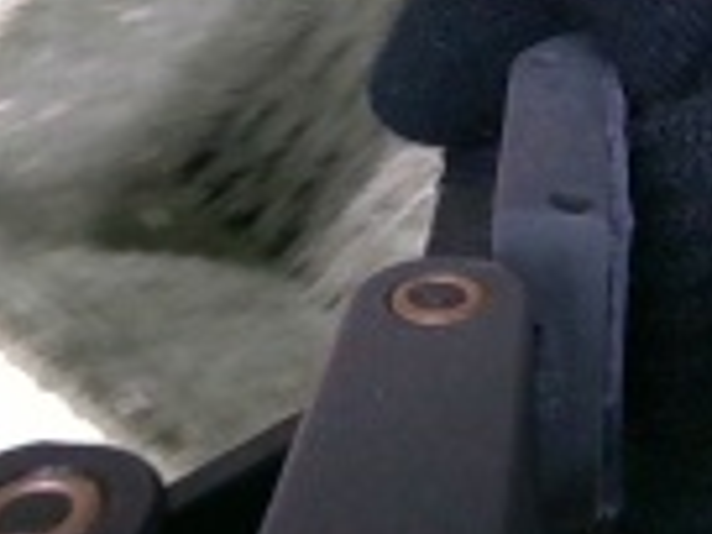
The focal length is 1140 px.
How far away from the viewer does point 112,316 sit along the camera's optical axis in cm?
22.9

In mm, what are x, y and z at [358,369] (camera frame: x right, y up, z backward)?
(0, -6, -69)

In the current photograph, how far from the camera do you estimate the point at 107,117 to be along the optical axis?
0.821 feet

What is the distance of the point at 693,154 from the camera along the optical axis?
0.092 m

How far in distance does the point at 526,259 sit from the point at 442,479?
24mm

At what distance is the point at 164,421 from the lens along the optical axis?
210mm

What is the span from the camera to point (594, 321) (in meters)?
0.080

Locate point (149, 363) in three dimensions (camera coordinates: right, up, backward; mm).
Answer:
(-36, -17, -223)

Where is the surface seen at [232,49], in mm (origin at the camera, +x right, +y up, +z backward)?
(-28, 52, -279)

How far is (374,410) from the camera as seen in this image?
6.6 cm

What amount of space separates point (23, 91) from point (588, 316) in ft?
0.517

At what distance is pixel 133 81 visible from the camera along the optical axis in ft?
0.814

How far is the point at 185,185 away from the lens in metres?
0.303

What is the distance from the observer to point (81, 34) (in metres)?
0.216
